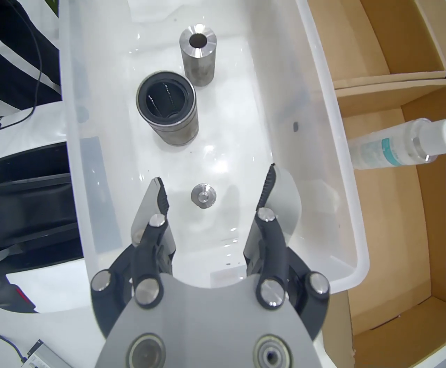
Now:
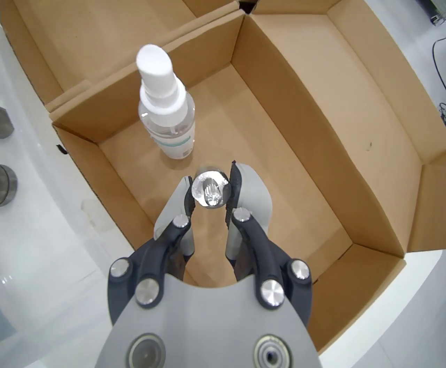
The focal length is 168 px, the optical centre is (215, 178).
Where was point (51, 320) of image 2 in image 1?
[175, 270]
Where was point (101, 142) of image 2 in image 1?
hidden
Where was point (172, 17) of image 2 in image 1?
[363, 48]
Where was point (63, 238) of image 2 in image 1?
[221, 199]
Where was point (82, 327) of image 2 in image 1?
[202, 286]
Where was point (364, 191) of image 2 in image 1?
out of view
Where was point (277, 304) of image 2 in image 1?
on the gripper
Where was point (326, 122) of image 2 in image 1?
out of view
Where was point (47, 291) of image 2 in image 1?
[186, 241]
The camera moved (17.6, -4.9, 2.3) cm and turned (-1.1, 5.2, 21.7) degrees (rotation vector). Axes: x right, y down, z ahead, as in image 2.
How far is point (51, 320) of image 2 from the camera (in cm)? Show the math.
Same point in image 1: (175, 270)
Lens distortion: too large to triangulate
Depth ~ 18.1 cm
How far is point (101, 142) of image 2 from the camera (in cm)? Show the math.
Same point in image 1: hidden, so can't triangulate
Depth ~ 19.7 cm
